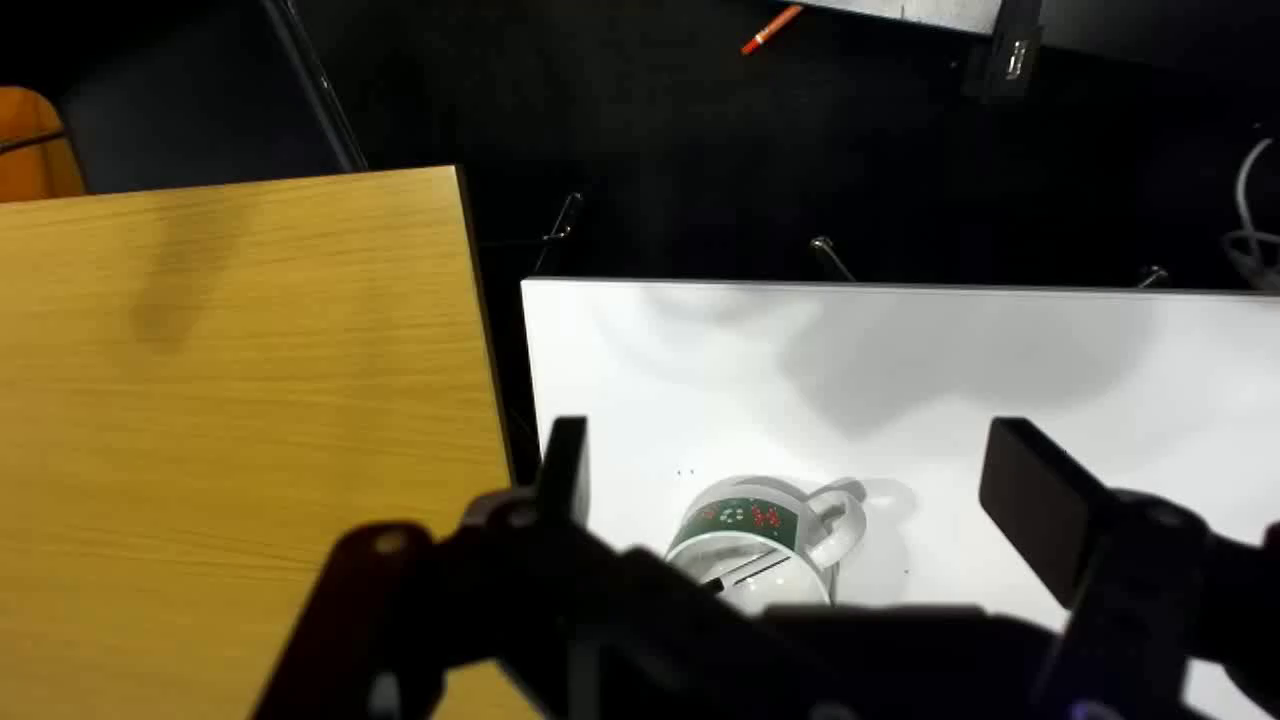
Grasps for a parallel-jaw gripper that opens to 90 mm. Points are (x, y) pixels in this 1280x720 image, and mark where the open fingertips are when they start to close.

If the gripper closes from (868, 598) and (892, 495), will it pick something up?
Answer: No

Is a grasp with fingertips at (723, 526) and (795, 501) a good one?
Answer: No

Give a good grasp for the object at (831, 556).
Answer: [[758, 549], [759, 478]]

